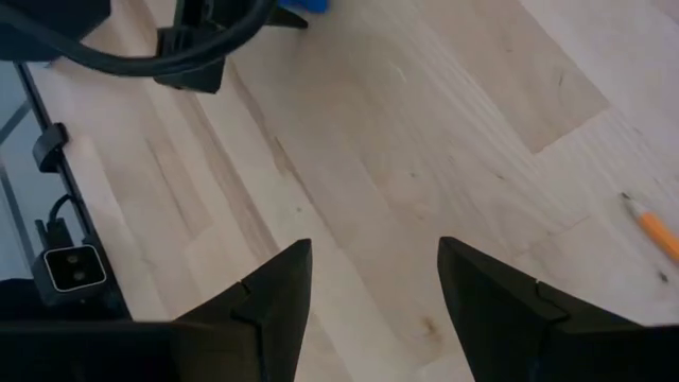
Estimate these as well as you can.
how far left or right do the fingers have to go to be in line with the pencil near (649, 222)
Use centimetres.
My estimate is 15.7 cm to the right.
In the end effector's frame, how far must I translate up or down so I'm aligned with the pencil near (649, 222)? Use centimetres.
Go 2.4 cm down.
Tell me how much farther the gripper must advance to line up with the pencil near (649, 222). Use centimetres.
Roughly 7.1 cm ahead of the tips.
